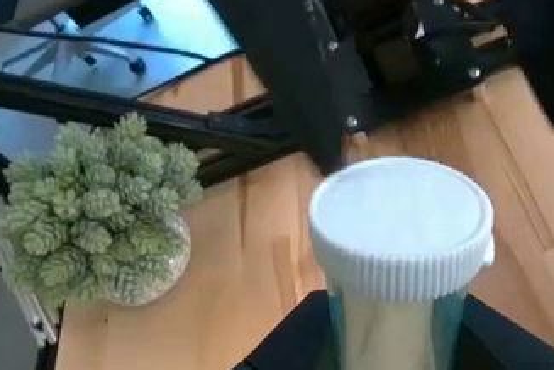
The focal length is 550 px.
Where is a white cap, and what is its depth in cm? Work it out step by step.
Location: (400, 211)
Edges: (310, 229), (490, 229)
Apparent span = 490 - 310 = 180 px
True span ≈ 2.6 cm
Depth = focal length × true span / apparent span = 550 × 2.6 / 180 = 7.9 cm
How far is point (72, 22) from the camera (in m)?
0.810
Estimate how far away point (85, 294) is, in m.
0.390
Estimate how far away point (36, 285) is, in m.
0.388
